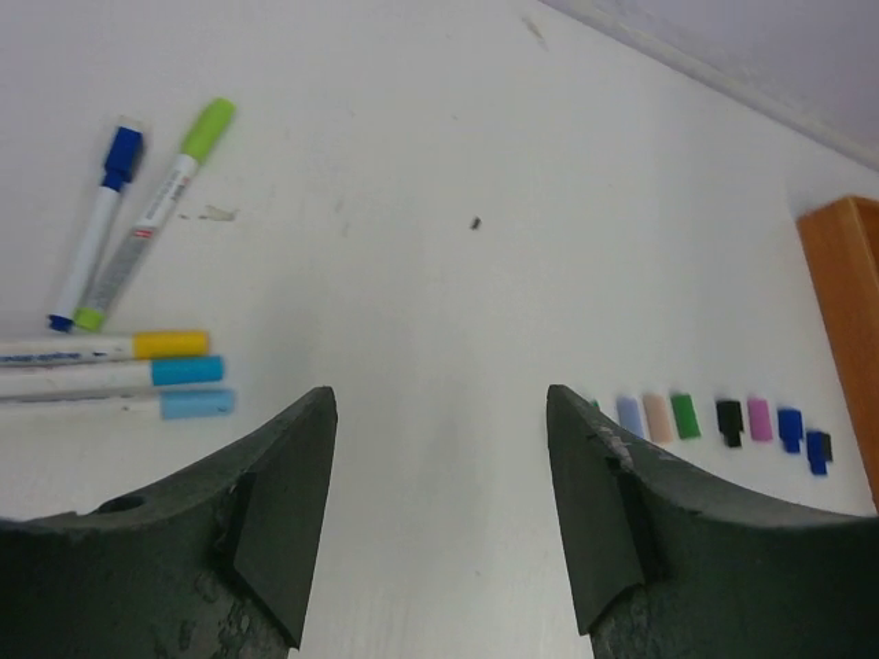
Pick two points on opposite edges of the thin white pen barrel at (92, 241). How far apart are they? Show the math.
Real span: about 6.5 cm
Opposite edges: (64, 316), (113, 189)
Span in pixels = sqrt((113 - 64)^2 + (316 - 189)^2) = 136 px
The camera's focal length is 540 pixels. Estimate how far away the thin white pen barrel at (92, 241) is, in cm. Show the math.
Depth = focal length * real span / span in pixels = 540 * 6.5 / 136 = 25.8 cm
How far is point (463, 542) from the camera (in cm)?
28.1
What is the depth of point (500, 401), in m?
0.314
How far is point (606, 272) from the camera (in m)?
0.376
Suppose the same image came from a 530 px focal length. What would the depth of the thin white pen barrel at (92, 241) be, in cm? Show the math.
Depth = focal length * real span / span in pixels = 530 * 6.5 / 136 = 25.3 cm
